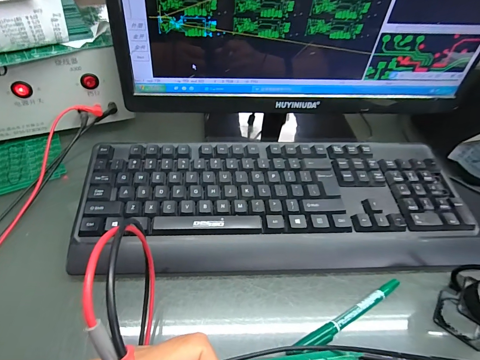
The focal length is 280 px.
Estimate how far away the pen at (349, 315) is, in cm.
26.1
